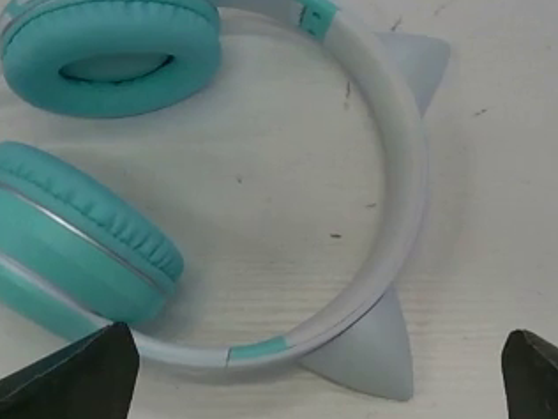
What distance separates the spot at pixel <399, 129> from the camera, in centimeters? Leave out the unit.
32

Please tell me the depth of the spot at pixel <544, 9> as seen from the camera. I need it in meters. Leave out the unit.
0.34

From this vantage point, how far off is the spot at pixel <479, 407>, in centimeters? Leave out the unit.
29

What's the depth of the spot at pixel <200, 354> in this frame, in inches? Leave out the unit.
11

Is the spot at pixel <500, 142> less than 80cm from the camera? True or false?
true

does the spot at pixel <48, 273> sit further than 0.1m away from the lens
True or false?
true

